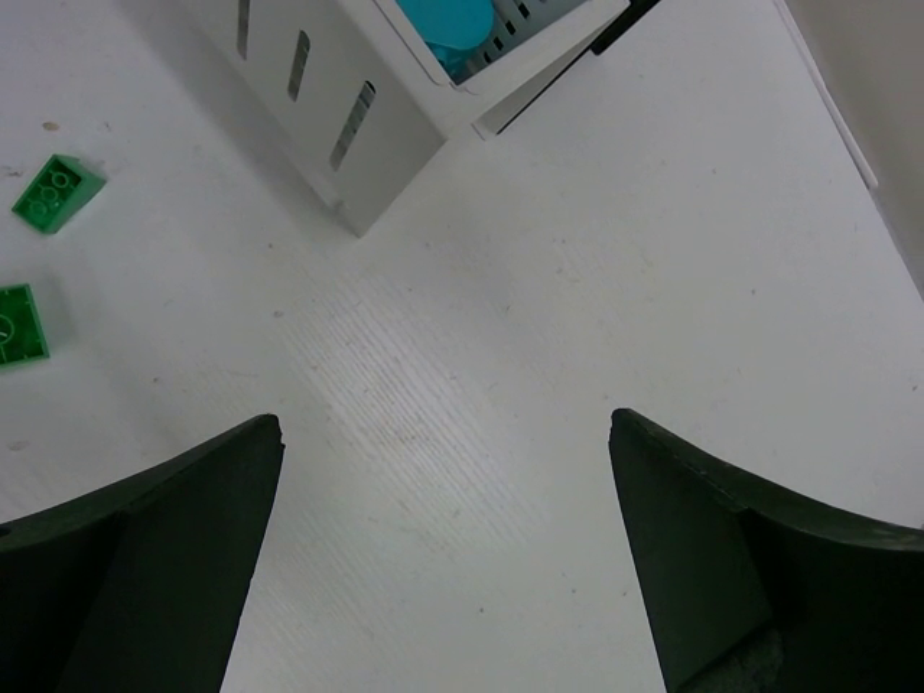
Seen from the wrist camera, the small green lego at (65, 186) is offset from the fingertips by 6.7 inches left.
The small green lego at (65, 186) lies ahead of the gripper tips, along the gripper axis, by 5.2 inches.
